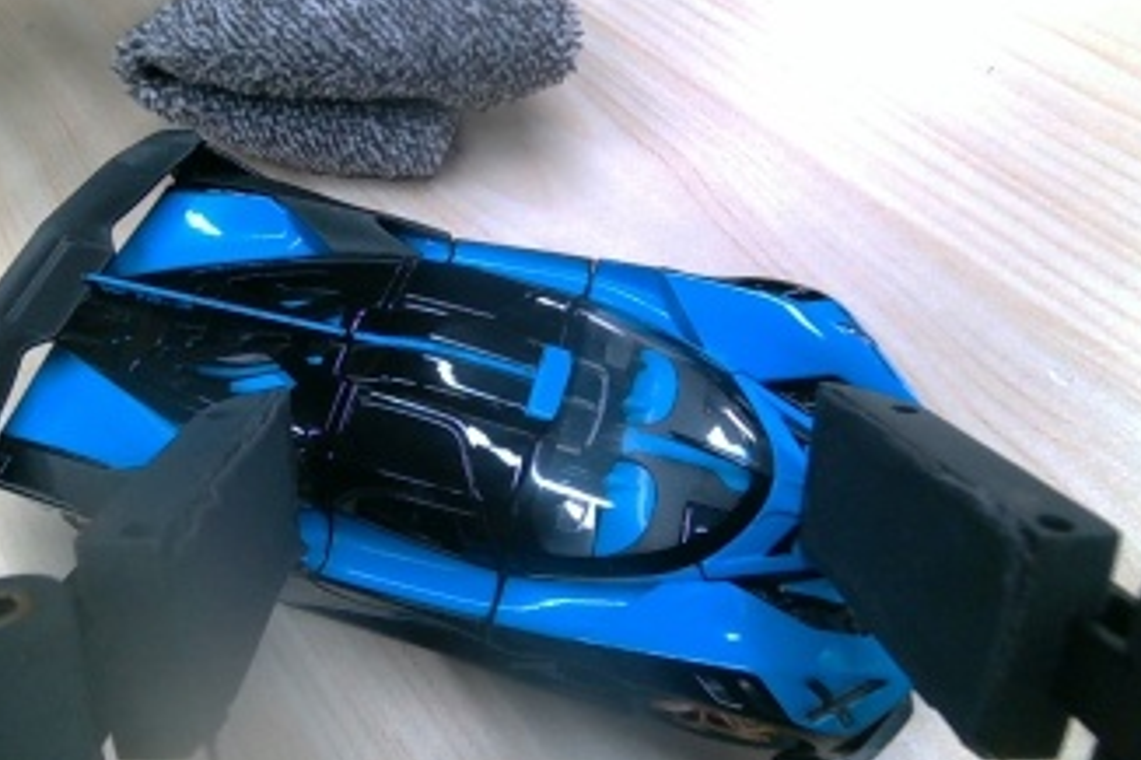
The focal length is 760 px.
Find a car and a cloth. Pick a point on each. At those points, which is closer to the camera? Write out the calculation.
Car: at (477, 446), depth ≈ 10.0 cm
Cloth: at (344, 61), depth ≈ 14.6 cm
Depths: 10.0 < 14.6
Answer: car
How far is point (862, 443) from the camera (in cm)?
7.7
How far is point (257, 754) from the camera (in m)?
0.113
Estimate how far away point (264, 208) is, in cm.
12.9
